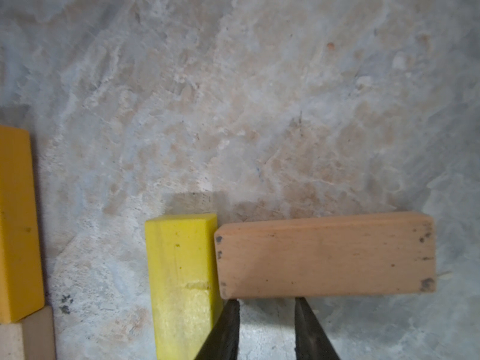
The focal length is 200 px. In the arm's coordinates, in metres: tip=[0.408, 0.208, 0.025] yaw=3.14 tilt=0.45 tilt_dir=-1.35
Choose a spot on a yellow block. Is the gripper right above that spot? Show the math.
Yellow block: at (186, 299)
Going straight down, the gripper lands at: (267, 295)
Error right in the image ≈ -0.035 m
Error up in the image ≈ 0.005 m
Image right, in the arm's axes = (cos(yaw), sin(yaw)) = (cos(3.14), sin(3.14)) = (-1.000, 0.002)
Image up, in the arm's axes = (-sin(yaw), cos(yaw)) = (-0.002, -1.000)
Move = error right · image right + error up · image up = -0.035 · (-1.000, 0.002) + 0.005 · (-0.002, -1.000) = (0.035, -0.005) m
Goal = tip + move = (0.408, 0.208) + (0.035, -0.005) = (0.443, 0.203) m
Distance to move = √(0.035² + (-0.005)²) = 0.035 m
Lined up (within 0.02 m)? 0.035 ≥ 0.02, so no
